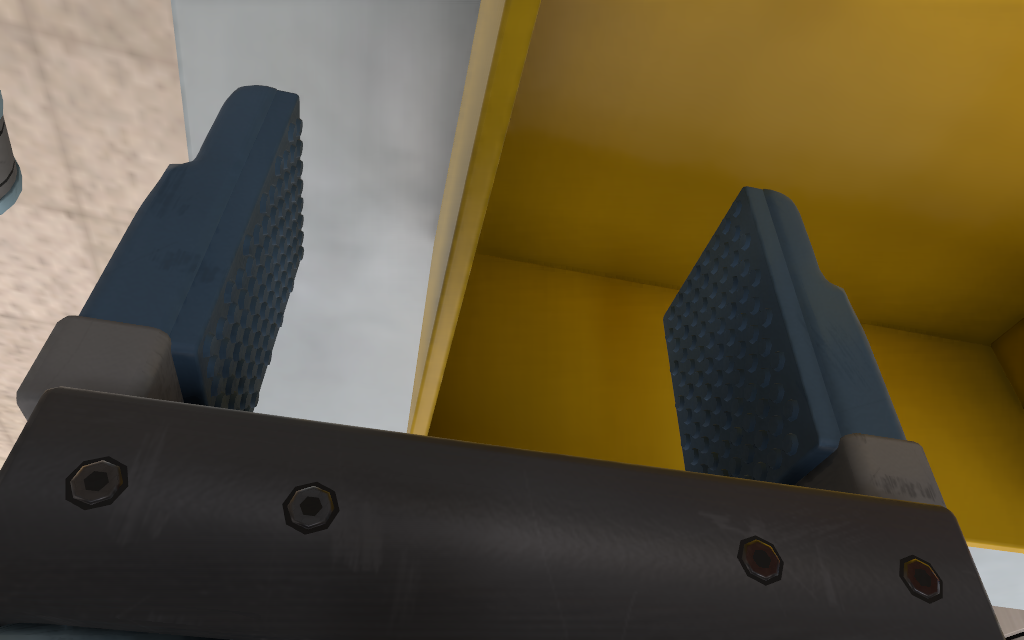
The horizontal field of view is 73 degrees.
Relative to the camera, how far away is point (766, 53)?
162mm

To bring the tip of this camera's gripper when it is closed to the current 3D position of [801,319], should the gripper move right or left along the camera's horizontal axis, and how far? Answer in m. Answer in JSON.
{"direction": "right", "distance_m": 0.043}

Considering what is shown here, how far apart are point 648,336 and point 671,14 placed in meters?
0.091

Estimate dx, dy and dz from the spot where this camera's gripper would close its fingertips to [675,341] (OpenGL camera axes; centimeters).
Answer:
(3.3, -2.3, -0.9)

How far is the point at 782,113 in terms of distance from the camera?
174 millimetres

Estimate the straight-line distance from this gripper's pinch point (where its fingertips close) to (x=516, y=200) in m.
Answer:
0.070

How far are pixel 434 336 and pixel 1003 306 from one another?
20.3 centimetres

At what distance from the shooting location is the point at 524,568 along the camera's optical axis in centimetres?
6.2

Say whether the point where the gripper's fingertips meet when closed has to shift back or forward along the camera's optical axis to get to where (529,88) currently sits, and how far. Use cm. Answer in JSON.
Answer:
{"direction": "forward", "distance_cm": 4.1}

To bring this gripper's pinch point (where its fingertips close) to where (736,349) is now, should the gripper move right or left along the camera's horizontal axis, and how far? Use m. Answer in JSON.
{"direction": "right", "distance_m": 0.037}

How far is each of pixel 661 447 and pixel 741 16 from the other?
10.7 centimetres

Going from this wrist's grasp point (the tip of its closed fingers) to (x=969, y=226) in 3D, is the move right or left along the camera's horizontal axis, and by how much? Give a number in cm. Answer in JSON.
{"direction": "right", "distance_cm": 13.4}

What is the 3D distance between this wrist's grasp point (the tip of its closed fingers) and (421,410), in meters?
0.044

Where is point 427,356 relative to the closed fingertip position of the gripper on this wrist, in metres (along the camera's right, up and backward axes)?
(-0.015, -0.025, -0.001)

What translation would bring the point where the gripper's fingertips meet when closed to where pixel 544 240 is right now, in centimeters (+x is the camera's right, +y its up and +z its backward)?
(1.0, 0.6, -8.0)

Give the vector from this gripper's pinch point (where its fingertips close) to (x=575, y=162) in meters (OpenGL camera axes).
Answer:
(0.018, 0.024, -0.058)

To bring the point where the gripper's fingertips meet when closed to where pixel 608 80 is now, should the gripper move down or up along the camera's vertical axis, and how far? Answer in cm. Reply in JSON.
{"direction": "up", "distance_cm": 4.0}

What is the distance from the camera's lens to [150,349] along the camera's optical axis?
0.241ft

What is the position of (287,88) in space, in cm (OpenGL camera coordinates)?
(-5.8, 5.9, -17.7)

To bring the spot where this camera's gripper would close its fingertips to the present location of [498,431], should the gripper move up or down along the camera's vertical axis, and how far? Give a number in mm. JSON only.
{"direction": "down", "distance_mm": 47}
